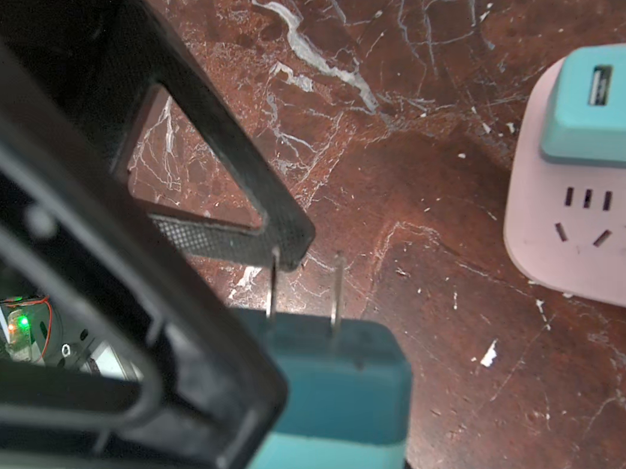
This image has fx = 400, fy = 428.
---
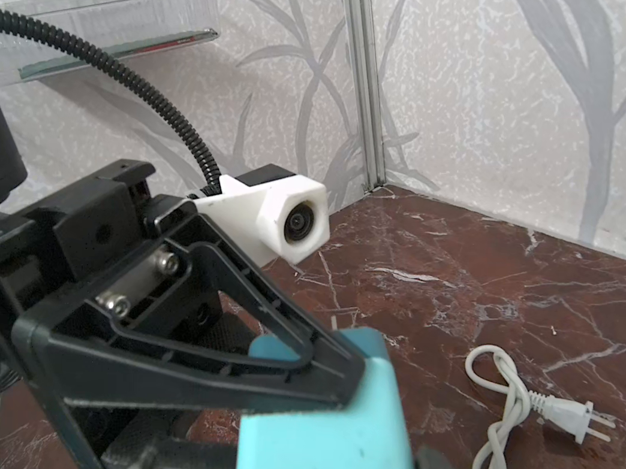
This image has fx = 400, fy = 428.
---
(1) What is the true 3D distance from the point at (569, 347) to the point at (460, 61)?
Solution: I get 16.2 inches.
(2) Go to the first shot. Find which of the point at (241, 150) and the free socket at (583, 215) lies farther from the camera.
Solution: The free socket at (583, 215) is the farther one.
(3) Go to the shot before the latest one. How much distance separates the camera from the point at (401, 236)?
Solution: It's about 9.1 inches away.
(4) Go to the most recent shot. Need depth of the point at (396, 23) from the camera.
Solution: Depth: 27.6 inches.
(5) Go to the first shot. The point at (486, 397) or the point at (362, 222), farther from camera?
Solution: The point at (362, 222), it's more distant.
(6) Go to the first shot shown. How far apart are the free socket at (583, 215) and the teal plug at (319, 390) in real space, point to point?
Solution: ~6.1 inches
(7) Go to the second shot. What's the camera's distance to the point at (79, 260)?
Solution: I'd say 4.5 inches.
